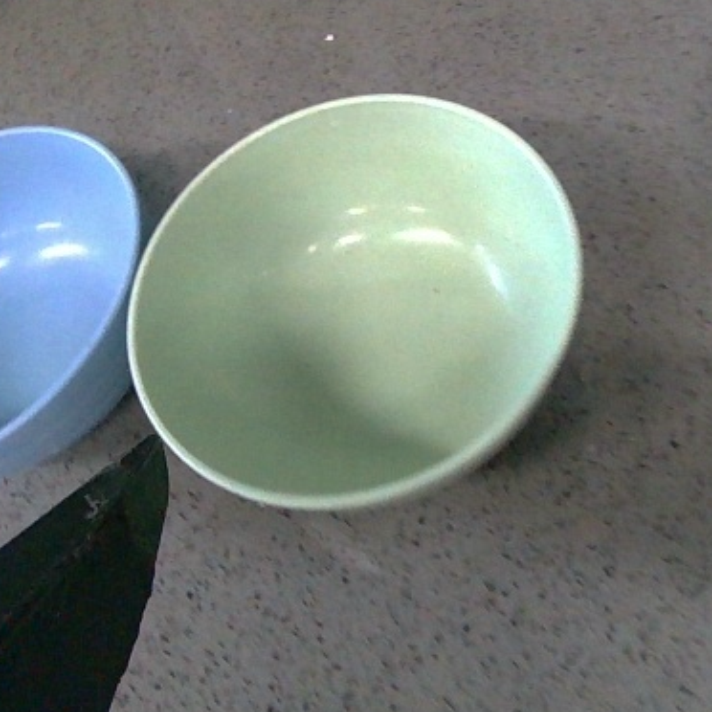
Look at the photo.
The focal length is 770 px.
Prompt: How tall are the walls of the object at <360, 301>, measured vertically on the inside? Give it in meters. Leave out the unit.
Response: 0.056

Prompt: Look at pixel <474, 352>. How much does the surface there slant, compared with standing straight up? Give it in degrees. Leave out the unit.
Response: 87

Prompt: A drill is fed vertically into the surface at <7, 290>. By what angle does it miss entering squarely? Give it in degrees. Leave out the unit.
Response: 30

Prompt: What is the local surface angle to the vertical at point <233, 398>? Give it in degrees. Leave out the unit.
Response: 20

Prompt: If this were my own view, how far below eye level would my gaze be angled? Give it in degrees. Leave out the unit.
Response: 60

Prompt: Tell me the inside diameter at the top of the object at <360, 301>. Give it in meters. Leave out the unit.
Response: 0.127

